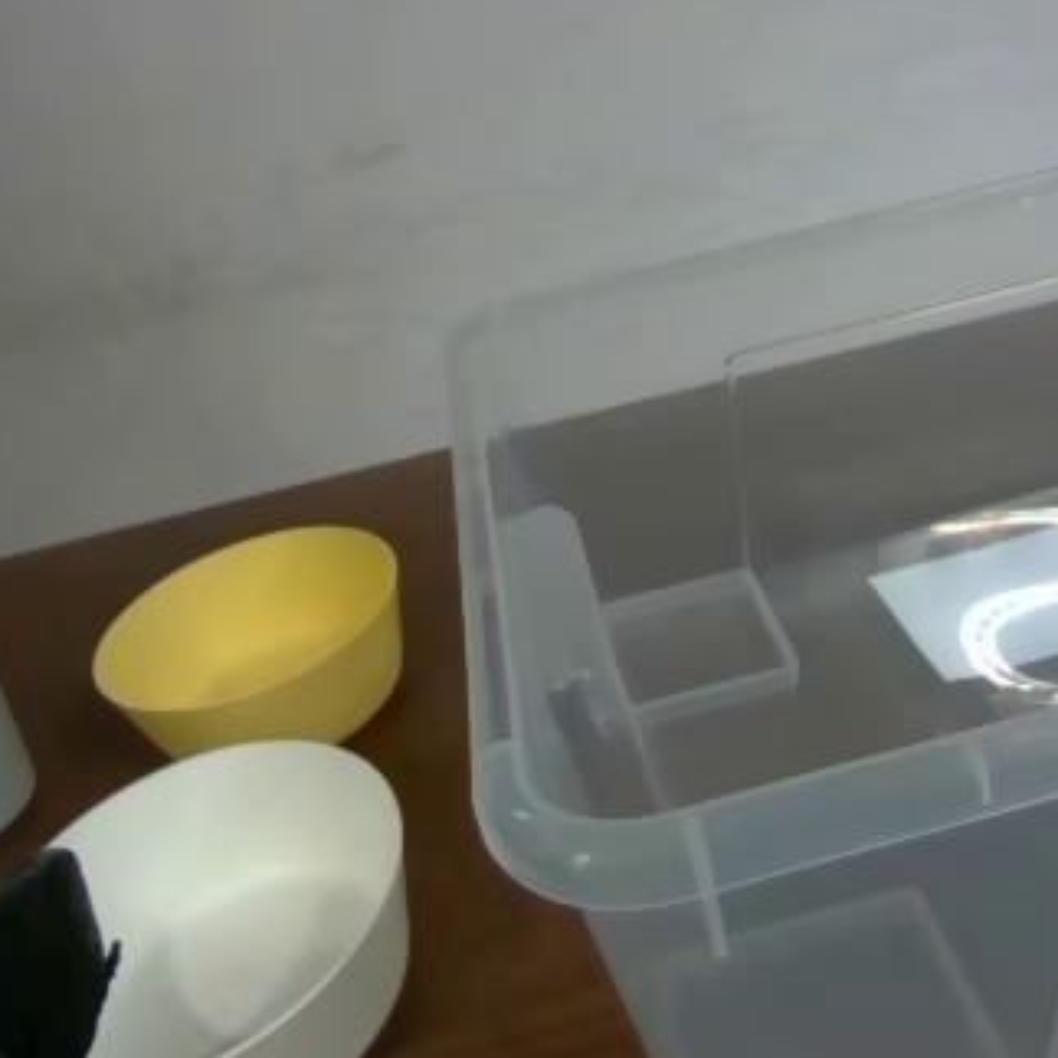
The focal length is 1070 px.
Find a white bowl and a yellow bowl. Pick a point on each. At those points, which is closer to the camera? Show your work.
White bowl: pixel (240, 856), depth ≈ 33.9 cm
Yellow bowl: pixel (257, 643), depth ≈ 44.7 cm
Comparison: 33.9 < 44.7
Answer: white bowl
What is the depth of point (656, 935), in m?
0.173
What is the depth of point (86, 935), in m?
0.095
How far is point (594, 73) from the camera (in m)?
0.552
